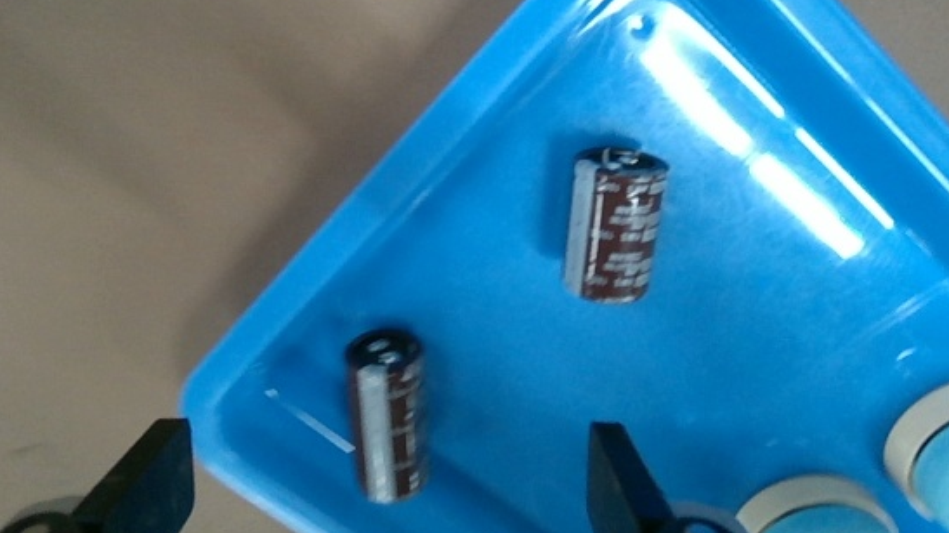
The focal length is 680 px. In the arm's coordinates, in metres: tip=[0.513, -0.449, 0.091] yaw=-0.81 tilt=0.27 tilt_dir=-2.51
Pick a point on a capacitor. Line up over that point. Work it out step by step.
Capacitor: pixel (386, 356)
Going straight down, the gripper lands at: (413, 281)
Gap right in the image ~ -0.009 m
Gap up in the image ~ -0.021 m
Image right, in the arm's axes = (cos(yaw), sin(yaw)) = (cos(-0.81), sin(-0.81)) = (0.689, -0.724)
Image up, in the arm's axes = (-sin(yaw), cos(yaw)) = (0.724, 0.689)
Move = gap right * image right + gap up * image up = -0.009 * (0.689, -0.724) + (-0.021) * (0.724, 0.689) = (-0.021, -0.008) m
New position = tip + move = (0.513, -0.449) + (-0.021, -0.008) = (0.492, -0.457) m
Length of the move = sqrt((-0.021)**2 + (-0.008)**2) = 0.022 m
Lined up before the move (within 0.02 m)? 0.022 >= 0.02, so no
